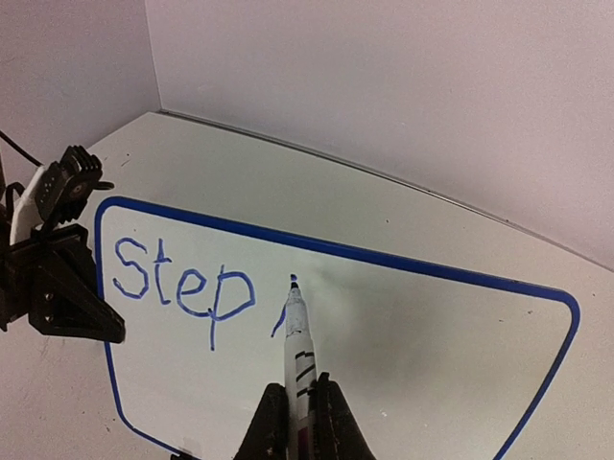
farther target (point (x=464, y=303), point (x=565, y=139)): point (x=565, y=139)
which nearer point (x=485, y=219) or point (x=470, y=329): point (x=470, y=329)
depth reading for point (x=315, y=100) (millimeters): 566
spatial distance point (x=315, y=100) to point (x=470, y=329) (millimeters): 511
point (x=402, y=308) z-depth (millimeters): 152
point (x=485, y=219) → point (x=565, y=139) length (millimeters): 185
point (x=415, y=261) distance from viewpoint (millimeters): 148
